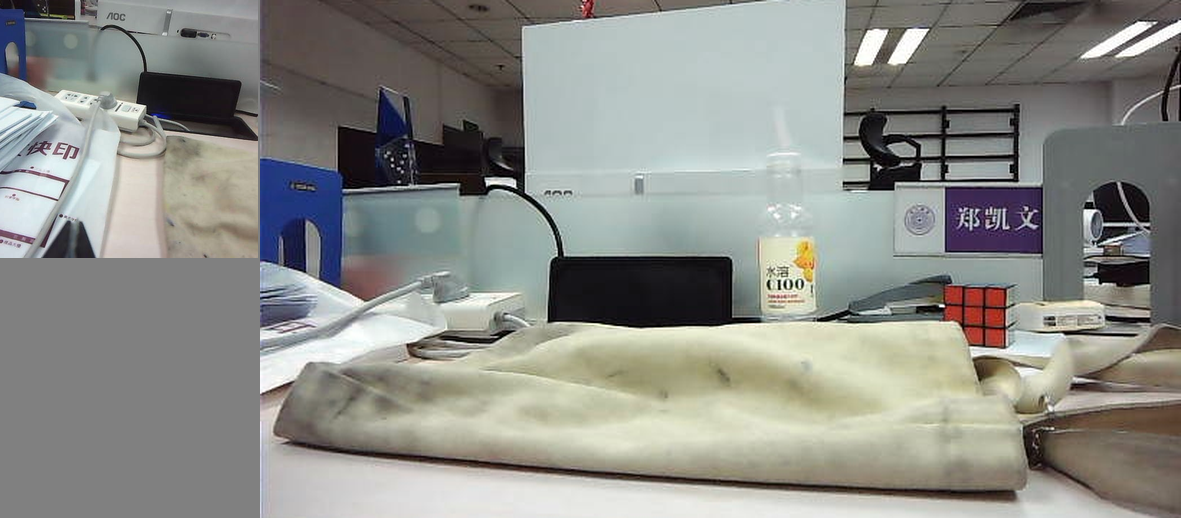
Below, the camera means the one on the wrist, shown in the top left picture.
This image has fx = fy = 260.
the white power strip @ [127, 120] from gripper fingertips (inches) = 16
